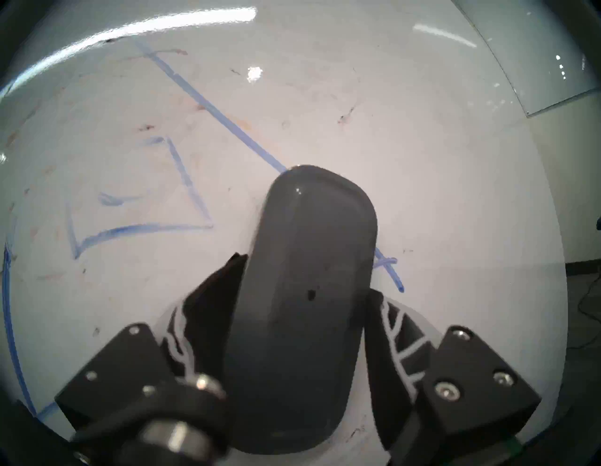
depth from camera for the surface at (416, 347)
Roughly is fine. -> about 0.07 m
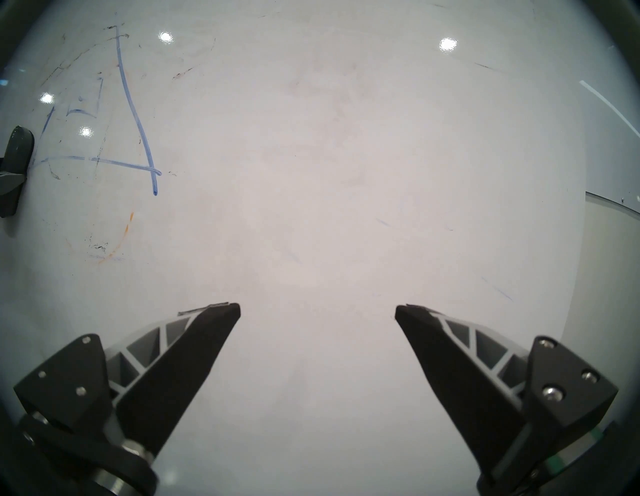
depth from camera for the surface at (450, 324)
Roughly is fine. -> about 0.08 m
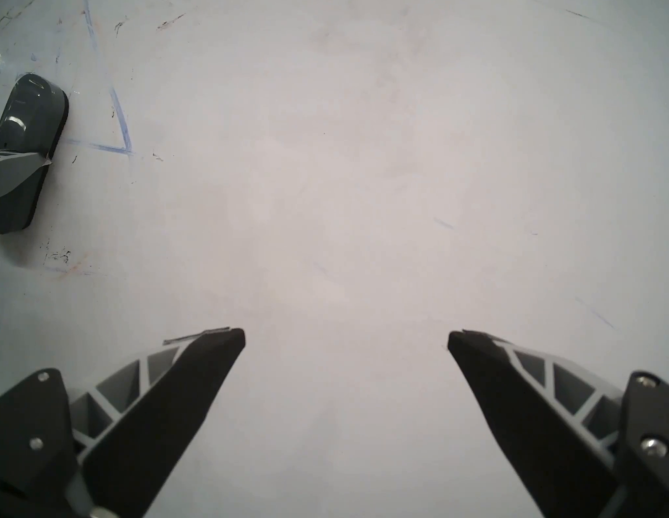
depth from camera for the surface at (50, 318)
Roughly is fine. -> about 0.23 m
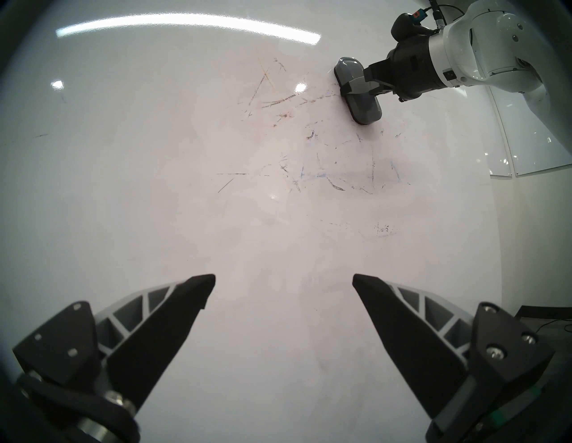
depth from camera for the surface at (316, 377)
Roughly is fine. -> about 0.28 m
